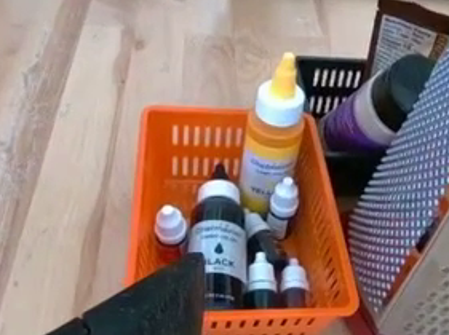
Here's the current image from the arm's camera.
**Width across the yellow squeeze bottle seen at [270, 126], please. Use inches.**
Close to 1.3 inches.

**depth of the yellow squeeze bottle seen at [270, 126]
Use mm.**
It's roughly 297 millimetres from the lens.

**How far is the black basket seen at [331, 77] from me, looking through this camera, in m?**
The black basket seen at [331, 77] sits about 0.412 metres away.

